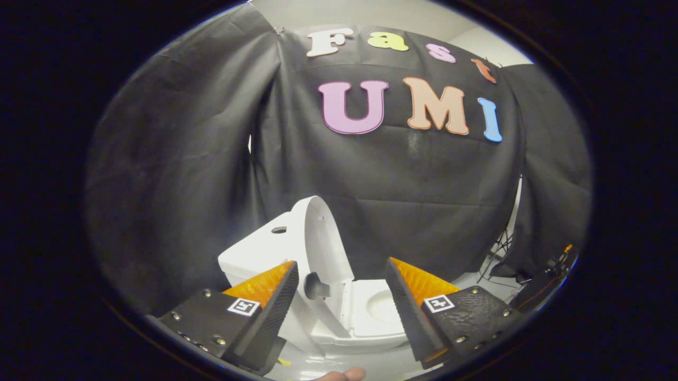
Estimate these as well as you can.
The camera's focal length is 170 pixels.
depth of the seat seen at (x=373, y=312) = 45 cm
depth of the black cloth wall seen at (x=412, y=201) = 74 cm
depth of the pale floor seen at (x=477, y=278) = 84 cm
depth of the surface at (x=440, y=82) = 57 cm
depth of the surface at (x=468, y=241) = 73 cm
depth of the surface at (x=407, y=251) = 78 cm
